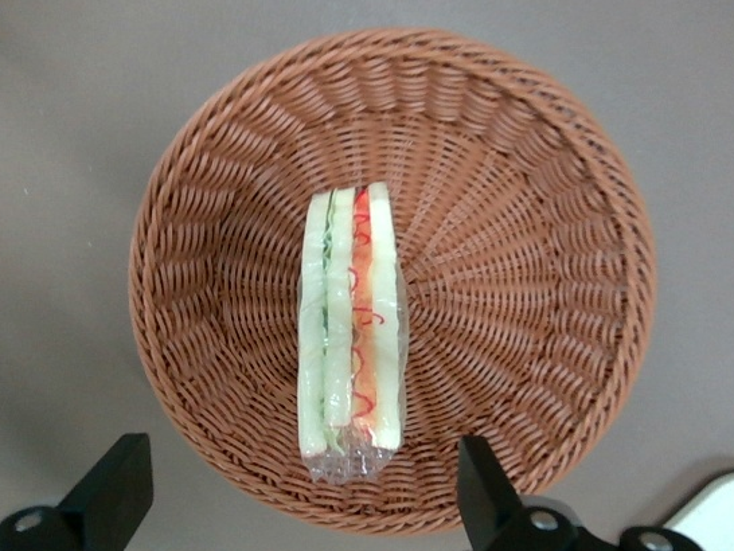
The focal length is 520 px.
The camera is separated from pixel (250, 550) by 40 centimetres.
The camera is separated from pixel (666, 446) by 37 centimetres.
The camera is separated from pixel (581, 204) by 30 centimetres.
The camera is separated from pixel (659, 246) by 34 centimetres.
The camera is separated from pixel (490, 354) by 34 centimetres.
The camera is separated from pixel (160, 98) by 33 centimetres.
